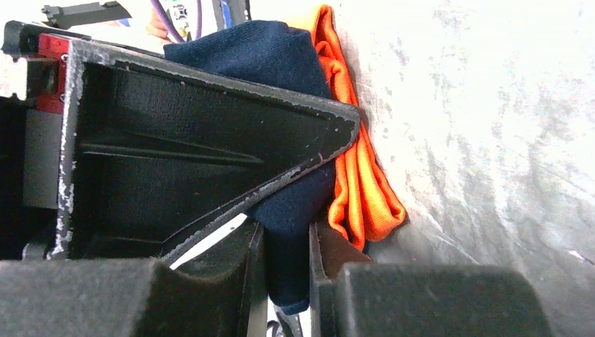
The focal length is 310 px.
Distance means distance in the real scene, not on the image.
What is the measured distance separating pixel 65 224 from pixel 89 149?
0.078 feet

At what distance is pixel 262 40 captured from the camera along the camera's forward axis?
10.6 centimetres

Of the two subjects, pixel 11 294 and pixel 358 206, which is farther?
pixel 358 206

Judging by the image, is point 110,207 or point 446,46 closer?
point 446,46

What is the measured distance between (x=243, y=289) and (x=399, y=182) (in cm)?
6.0

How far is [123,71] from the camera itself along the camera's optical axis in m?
0.088

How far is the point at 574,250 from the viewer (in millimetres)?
55

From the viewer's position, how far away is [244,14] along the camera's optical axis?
228mm

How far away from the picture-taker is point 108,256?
4.07 inches

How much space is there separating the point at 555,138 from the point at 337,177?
6.9cm

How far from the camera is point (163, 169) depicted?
10.2 centimetres

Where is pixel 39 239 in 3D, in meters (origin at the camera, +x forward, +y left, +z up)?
(0.117, 0.096, -0.026)

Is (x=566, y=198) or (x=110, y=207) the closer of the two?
(x=566, y=198)

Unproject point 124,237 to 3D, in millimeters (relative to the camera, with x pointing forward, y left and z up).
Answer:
(107, 59, -23)

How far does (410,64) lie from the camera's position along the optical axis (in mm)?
83

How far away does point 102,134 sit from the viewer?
9.2 centimetres

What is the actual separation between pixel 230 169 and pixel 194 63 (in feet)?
0.124

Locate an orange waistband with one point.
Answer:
(357, 177)
